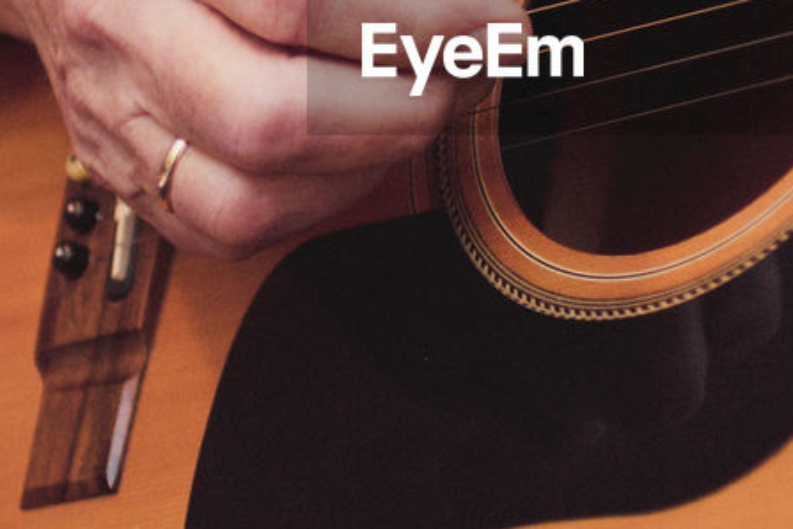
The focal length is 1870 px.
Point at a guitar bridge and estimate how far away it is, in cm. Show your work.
Position in the image: (94, 341)
Edges: (71, 499), (112, 196)
Size in pixels = √((112 − 71)² + (499 − 196)²) = 306 px
Real size ≈ 7.4 cm
Depth = focal length × real size / size in pixels = 1870 × 7.4 / 306 = 45.2 cm
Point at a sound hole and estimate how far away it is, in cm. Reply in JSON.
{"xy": [694, 34], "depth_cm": 41.7}
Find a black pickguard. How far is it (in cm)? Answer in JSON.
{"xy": [517, 391], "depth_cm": 37.5}
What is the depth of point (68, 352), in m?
0.451
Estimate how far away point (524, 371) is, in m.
0.377
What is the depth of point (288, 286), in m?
0.421
